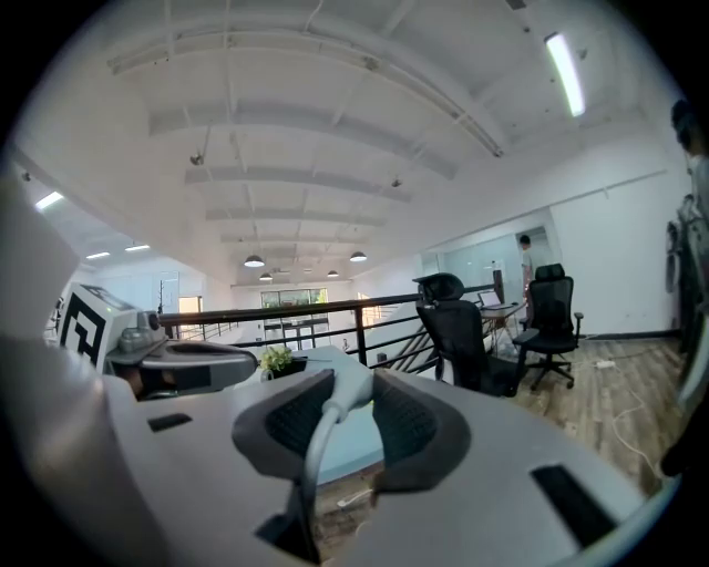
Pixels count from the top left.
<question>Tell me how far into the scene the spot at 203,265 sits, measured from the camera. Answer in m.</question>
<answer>4.203 metres</answer>
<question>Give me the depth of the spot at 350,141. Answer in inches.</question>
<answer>86.6 inches</answer>
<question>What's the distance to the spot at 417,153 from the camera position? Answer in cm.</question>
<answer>264.8 centimetres</answer>
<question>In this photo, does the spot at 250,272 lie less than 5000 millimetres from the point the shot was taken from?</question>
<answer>no</answer>
